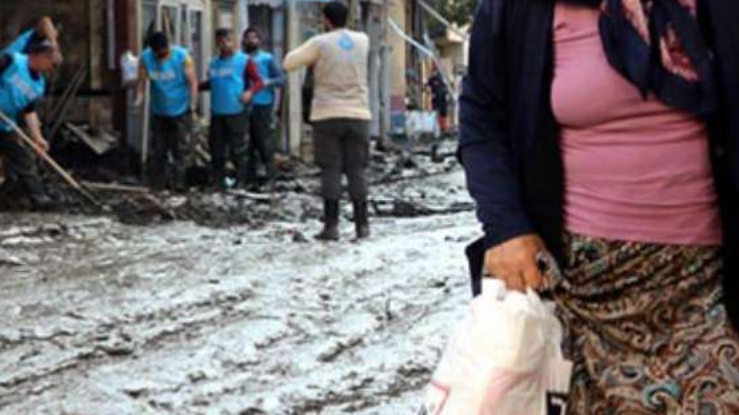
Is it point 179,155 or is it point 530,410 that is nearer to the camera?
point 530,410

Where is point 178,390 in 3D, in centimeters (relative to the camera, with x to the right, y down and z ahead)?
(-77, 74, 773)

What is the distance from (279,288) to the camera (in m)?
11.3

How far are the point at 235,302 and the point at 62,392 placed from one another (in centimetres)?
309

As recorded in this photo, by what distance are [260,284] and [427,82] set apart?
34508mm

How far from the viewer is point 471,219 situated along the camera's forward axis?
57.0 feet

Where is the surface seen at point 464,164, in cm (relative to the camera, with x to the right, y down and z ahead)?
(21, -9, 411)

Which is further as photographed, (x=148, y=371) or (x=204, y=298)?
(x=204, y=298)

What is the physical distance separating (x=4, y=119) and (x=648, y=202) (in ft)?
42.8

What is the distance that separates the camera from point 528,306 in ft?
12.6

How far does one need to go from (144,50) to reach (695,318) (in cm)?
1850

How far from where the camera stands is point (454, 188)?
22.6 m

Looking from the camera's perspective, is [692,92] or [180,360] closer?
[692,92]

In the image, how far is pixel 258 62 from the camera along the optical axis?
21613 mm

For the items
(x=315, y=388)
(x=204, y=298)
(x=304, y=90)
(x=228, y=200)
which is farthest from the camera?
(x=228, y=200)

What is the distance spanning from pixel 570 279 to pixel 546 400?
10.9 inches

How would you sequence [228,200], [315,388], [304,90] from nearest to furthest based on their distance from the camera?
[315,388] < [304,90] < [228,200]

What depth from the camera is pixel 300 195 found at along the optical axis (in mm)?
20717

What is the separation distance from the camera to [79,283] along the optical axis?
11465 mm

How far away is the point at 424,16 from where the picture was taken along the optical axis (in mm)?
45477

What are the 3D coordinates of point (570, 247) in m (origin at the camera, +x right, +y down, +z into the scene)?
(0.42, 0.08, 3.99)

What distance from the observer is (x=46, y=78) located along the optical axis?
67.2ft

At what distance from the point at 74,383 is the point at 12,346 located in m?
1.11
